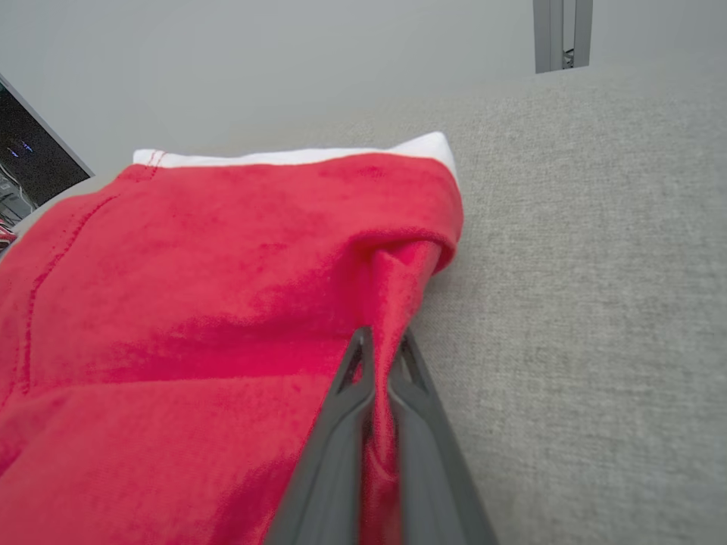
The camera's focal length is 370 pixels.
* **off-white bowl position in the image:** No off-white bowl visible.
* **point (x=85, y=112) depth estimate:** 779 millimetres.
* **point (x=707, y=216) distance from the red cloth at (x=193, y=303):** 164 millimetres.
